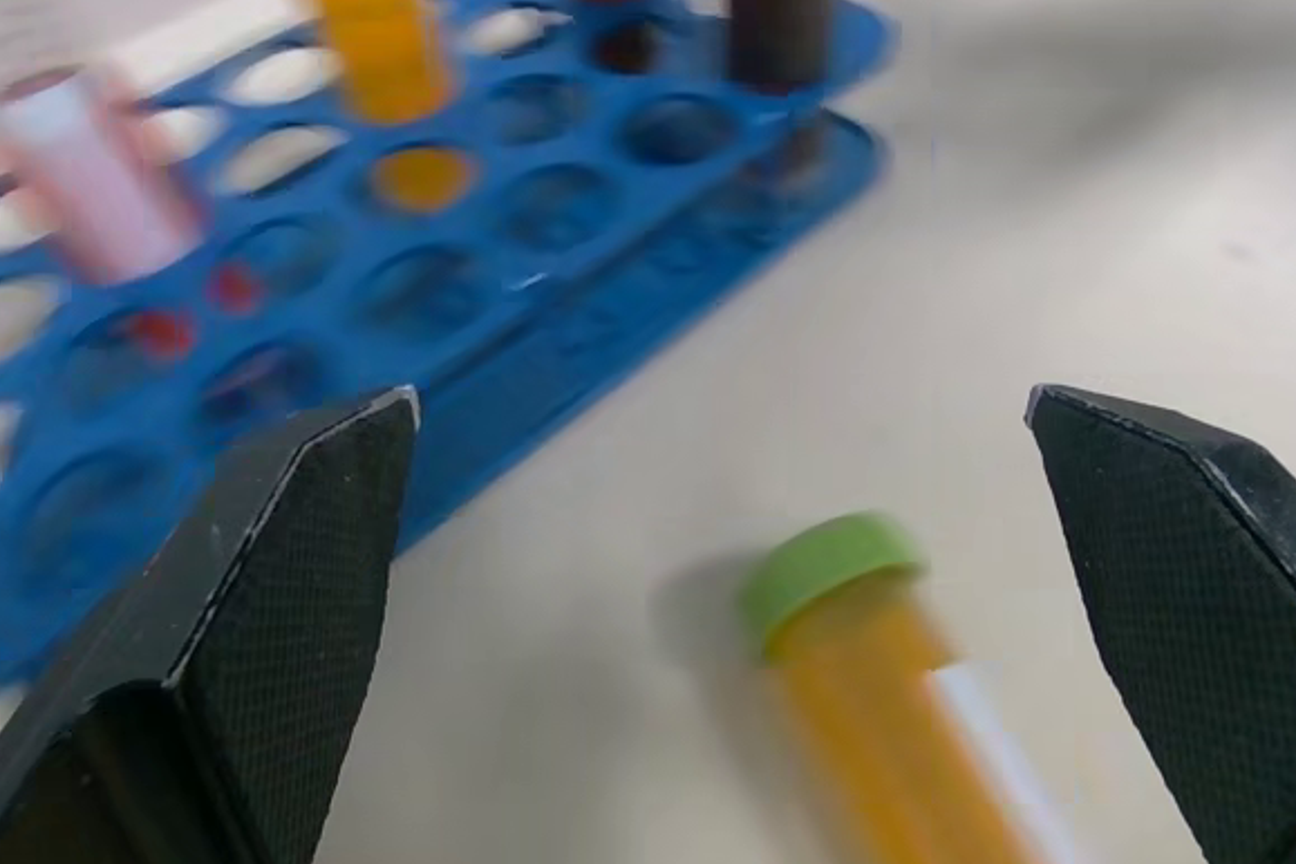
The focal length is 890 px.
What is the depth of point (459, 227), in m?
0.188
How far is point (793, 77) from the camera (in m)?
0.209
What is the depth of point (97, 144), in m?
0.168
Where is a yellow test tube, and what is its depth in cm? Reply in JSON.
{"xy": [936, 786], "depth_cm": 12.9}
